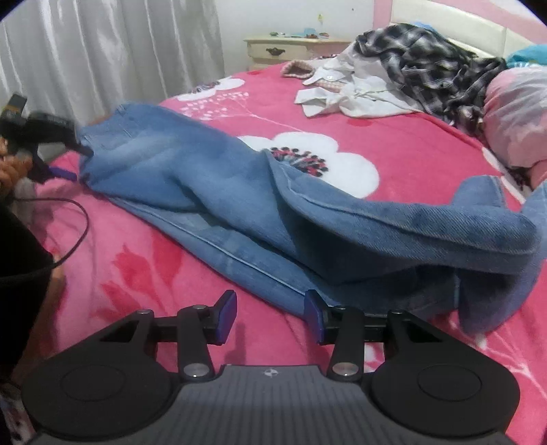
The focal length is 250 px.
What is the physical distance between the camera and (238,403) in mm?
46

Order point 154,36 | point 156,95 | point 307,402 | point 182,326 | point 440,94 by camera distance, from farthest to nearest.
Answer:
point 156,95, point 154,36, point 440,94, point 182,326, point 307,402

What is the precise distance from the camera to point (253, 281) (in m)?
0.205

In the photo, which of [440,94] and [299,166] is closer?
[299,166]

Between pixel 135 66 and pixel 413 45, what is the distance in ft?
4.394

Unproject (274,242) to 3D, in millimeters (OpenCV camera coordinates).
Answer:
(3, 6, 215)

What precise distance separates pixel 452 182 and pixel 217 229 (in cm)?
31.9

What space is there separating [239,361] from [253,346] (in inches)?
0.63

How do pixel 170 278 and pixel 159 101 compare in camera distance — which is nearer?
pixel 170 278

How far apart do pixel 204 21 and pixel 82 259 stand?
1604 mm

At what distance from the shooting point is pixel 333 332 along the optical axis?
0.280 feet

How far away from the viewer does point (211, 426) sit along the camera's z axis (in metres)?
0.038

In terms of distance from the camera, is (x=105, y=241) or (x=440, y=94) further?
(x=440, y=94)

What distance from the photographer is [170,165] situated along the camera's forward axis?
32.0 centimetres

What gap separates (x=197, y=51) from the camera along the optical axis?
1.205 metres

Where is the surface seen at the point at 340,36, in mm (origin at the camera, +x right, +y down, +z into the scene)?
(457, -1304, 1257)

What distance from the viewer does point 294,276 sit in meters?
0.201

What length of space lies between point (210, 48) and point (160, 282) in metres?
1.612

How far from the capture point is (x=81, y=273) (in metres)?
0.226

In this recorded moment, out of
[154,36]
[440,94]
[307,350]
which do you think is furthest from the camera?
[154,36]

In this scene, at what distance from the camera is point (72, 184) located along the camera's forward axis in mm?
352

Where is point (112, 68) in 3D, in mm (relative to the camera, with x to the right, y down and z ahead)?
(-839, -879, 941)

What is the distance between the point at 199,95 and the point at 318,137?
377 millimetres
